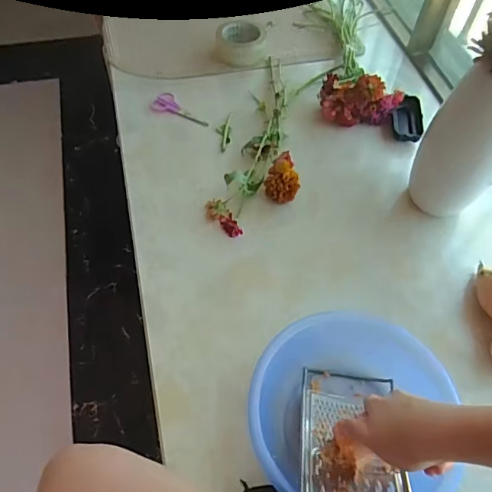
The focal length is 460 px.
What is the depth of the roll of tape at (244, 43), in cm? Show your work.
Edge pixels: (215, 41), (264, 41)
Actual span ~ 9.9 cm
Span in the image = 264 - 215 = 49 px
Distance from the camera = focal length * actual span / span in the image = 460 * 9.9 / 49 = 92.9 cm
